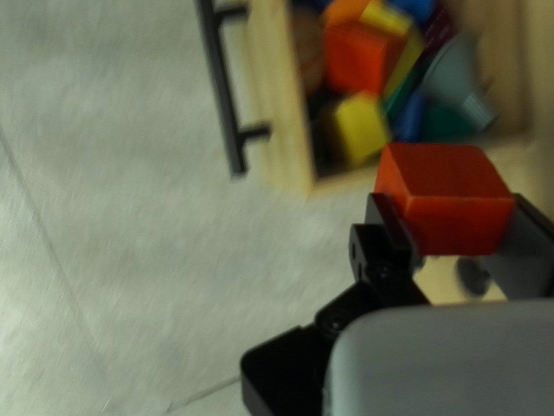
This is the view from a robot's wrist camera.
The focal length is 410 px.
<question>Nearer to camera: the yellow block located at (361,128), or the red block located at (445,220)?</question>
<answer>The red block, it seems.</answer>
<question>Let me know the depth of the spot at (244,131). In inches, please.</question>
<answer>10.8in, roughly.</answer>
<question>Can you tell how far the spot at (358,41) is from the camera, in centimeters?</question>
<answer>Estimated at 28.6cm.</answer>
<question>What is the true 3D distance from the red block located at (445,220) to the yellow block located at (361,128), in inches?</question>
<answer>7.2in or so.</answer>
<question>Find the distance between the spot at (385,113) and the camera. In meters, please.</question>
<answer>The camera is 0.325m from the spot at (385,113).</answer>
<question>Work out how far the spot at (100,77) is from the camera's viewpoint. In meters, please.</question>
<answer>Maybe 0.326m.</answer>
